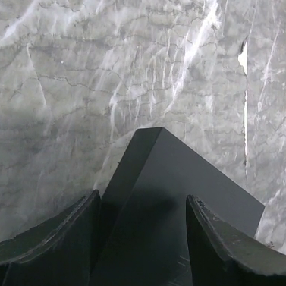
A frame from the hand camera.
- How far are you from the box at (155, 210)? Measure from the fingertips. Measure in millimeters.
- 8 mm
